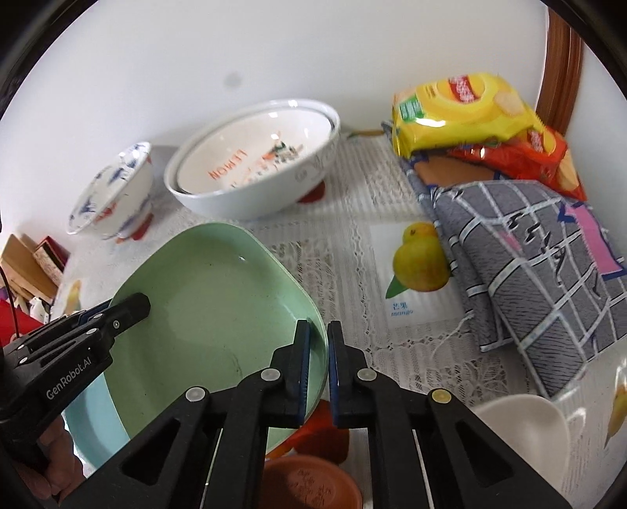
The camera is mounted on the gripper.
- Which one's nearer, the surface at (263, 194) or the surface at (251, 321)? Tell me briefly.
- Pretty sure it's the surface at (251, 321).
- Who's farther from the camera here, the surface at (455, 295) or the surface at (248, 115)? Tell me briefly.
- Probably the surface at (248, 115).
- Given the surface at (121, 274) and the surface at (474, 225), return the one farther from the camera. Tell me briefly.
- The surface at (121, 274) is the farther one.
